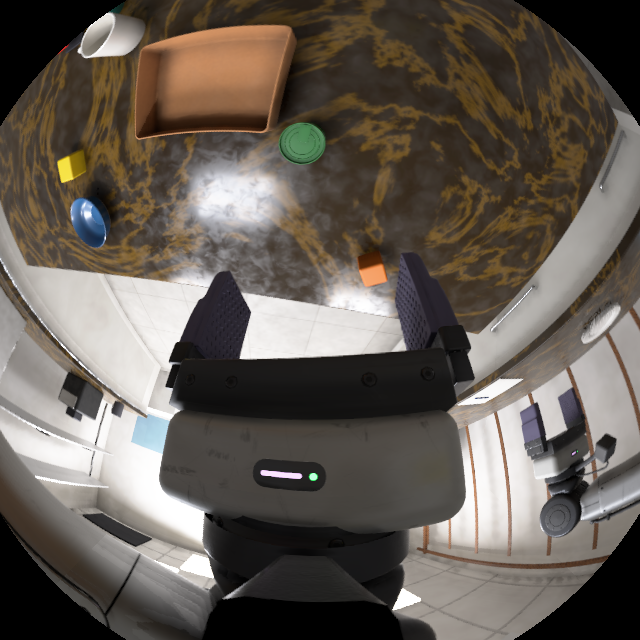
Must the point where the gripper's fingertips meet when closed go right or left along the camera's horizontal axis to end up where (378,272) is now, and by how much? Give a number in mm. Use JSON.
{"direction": "right", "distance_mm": 116}

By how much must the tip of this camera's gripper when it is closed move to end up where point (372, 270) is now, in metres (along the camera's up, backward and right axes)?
(0.075, -0.289, 0.103)

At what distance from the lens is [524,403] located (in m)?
1.80

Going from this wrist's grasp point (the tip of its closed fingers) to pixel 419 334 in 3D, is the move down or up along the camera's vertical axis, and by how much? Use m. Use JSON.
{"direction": "down", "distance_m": 0.027}

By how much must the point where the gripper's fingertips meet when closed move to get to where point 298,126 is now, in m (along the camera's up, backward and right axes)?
(0.212, -0.070, -0.024)

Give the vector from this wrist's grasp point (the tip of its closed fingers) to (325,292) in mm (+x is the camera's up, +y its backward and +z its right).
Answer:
(45, -407, 15)

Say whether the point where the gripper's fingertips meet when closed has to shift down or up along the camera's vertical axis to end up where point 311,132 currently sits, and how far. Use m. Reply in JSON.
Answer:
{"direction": "up", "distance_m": 0.206}

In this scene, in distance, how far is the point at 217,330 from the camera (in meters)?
0.10

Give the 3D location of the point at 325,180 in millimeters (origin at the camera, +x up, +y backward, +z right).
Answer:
(235, -330, 9)

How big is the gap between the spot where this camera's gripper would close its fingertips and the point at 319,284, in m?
0.39

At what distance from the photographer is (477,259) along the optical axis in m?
0.43

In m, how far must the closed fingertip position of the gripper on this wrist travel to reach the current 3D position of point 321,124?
0.30

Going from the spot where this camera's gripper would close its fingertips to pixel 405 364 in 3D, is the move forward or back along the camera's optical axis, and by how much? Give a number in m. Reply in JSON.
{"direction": "back", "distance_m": 0.067}

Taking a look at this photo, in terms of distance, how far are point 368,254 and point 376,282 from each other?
6.0cm

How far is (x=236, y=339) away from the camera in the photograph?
0.410 feet

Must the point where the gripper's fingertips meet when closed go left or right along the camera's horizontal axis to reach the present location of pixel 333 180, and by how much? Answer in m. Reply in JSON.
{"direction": "right", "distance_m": 0.025}

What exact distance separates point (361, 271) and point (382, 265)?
42 millimetres

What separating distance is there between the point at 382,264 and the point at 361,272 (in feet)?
0.14

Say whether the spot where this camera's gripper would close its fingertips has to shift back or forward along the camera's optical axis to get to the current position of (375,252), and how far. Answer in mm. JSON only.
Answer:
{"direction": "forward", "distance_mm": 303}

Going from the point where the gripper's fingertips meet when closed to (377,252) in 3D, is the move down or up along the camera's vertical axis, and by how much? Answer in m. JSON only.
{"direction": "up", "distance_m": 0.116}
